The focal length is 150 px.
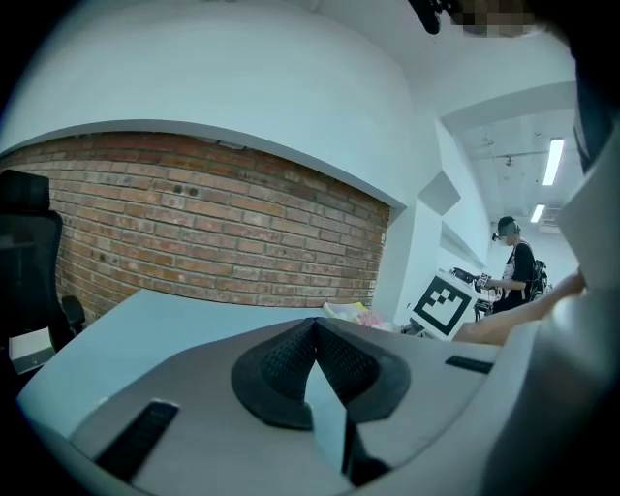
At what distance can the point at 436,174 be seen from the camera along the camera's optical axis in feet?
2.004

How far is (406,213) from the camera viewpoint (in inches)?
30.96

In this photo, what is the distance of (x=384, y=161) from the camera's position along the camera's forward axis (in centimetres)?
66.9

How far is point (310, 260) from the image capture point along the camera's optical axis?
2.327ft

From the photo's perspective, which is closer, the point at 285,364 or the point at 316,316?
the point at 285,364

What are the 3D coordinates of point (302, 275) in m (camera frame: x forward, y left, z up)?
(0.700, 0.046, -0.144)

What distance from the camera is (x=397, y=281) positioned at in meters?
0.776

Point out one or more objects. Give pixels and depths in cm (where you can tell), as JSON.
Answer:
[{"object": "brick wall", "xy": [213, 232], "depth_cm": 52.7}, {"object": "person", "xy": [514, 271]}, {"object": "black chair", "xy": [23, 257]}, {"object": "marker cube", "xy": [444, 303], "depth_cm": 12.4}, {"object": "pale blue table", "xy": [165, 324]}]

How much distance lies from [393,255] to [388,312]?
351 mm

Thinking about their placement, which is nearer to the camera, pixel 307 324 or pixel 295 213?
pixel 307 324

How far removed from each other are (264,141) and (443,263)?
202.2cm

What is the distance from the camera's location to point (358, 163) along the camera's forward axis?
0.608 metres

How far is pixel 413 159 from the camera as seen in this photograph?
2.466 feet

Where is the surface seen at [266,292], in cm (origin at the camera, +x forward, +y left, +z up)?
(63.6, 20.7, -21.1)

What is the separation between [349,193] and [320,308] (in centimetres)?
64.4

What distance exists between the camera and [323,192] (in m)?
0.703

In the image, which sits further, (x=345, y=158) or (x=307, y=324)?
(x=345, y=158)

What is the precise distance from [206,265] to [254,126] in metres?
0.573
